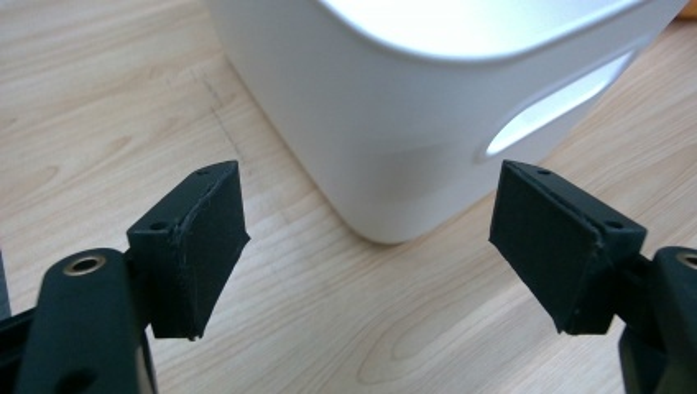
Tell me how far into the scene the spot at pixel (645, 135) sits, measured from the camera. (in m) Round it. Use a full sentence.
The spot at pixel (645, 135) appears at a camera distance of 0.29 m.
Is the spot at pixel (490, 94) nearer to the point the photo was taken from than the spot at pixel (326, 334)? Reply YES or NO.
YES
Is the bin at (428, 107) located more distant from the camera compared to the spot at pixel (530, 327)? Reply YES or NO.
NO
Determine whether the spot at pixel (61, 235) is positioned at a distance of less than 0.5 m from the camera. Reply YES or NO.
YES
distance the spot at pixel (645, 135) and the bin at (428, 107)
(in m) Round it. Use a full sentence.
Measured point to point, the spot at pixel (645, 135) and the bin at (428, 107) are 0.27 m apart.
